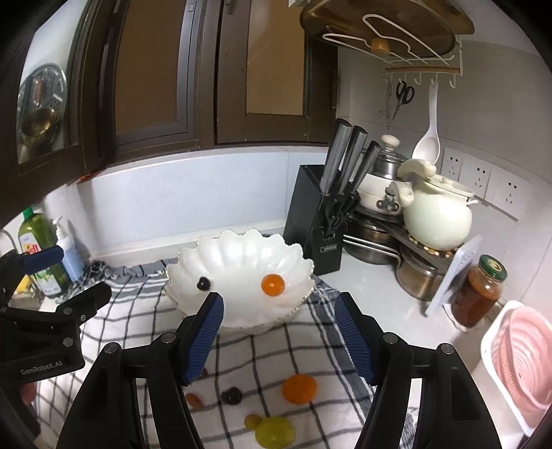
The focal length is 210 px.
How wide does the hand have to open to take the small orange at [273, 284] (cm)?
4.6 centimetres
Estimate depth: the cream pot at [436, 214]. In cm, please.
30.0 centimetres
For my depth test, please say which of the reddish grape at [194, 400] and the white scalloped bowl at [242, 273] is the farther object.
The white scalloped bowl
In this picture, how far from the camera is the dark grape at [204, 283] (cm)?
40.0 centimetres
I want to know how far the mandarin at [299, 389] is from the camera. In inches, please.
8.7 inches
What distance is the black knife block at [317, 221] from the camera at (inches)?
16.2 inches
